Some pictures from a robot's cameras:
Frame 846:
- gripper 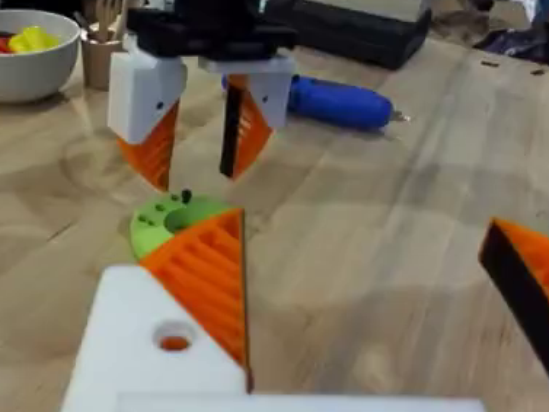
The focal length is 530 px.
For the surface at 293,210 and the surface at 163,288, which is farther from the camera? surface at 293,210
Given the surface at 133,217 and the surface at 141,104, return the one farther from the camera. surface at 133,217
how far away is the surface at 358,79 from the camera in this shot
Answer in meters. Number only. 0.754
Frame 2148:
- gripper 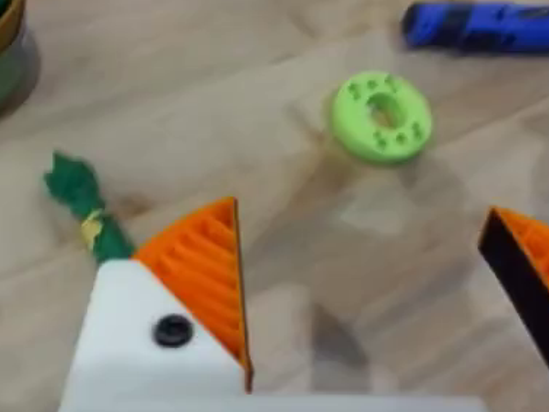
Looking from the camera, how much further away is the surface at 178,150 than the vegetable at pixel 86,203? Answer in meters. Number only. 0.062
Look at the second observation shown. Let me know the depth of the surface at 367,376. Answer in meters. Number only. 0.391
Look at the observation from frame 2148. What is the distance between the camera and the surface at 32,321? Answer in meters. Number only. 0.345
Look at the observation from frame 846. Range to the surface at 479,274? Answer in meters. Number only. 0.444
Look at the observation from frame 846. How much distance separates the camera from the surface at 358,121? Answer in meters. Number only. 0.608
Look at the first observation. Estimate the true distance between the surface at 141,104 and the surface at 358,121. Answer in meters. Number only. 0.325
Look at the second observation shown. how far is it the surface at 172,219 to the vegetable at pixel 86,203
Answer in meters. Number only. 0.066
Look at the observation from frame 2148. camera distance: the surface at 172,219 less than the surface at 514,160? yes
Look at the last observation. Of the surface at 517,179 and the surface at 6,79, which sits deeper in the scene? surface at 517,179
